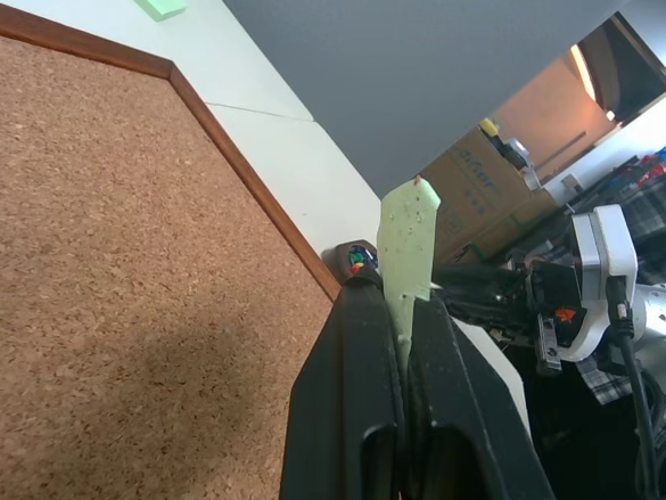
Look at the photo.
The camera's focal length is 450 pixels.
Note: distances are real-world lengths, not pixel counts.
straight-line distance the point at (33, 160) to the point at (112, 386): 0.084 m
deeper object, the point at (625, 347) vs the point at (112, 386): the point at (625, 347)
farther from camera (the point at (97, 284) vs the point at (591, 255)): the point at (591, 255)
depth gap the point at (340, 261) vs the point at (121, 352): 0.171 m
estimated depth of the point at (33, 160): 0.151 m
